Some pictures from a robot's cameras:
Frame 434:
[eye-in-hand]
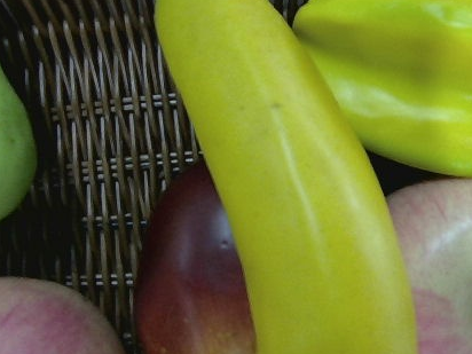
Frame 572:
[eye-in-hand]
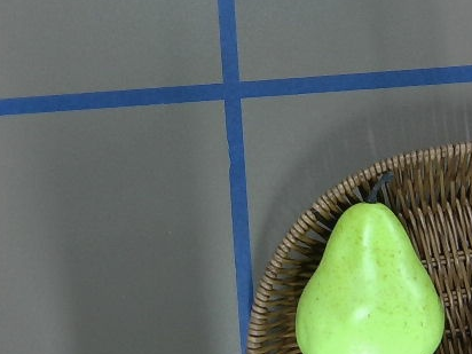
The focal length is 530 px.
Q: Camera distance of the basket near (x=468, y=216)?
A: About 29.6 cm from the camera.
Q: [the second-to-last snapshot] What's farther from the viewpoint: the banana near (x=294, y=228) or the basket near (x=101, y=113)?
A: I'd go with the basket.
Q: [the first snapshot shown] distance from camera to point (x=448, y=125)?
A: 14.3 cm, roughly.
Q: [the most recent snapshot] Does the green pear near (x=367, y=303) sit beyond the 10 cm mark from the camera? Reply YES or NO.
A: YES
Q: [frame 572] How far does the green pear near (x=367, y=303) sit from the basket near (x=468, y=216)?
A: Around 9.0 cm, point to point.
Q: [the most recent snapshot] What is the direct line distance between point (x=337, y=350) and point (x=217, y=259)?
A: roughly 9.9 cm
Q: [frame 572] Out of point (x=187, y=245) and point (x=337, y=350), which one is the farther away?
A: It would be point (x=187, y=245).
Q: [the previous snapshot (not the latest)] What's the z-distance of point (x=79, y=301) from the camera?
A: About 17.2 cm from the camera.
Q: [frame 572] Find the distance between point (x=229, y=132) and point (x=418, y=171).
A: Somewhere around 11.4 cm.
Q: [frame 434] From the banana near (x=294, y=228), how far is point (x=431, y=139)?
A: 5.2 cm
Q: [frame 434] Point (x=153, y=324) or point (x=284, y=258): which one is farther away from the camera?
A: Point (x=153, y=324) is farther.
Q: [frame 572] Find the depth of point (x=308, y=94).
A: Point (x=308, y=94) sits about 31.6 cm away.
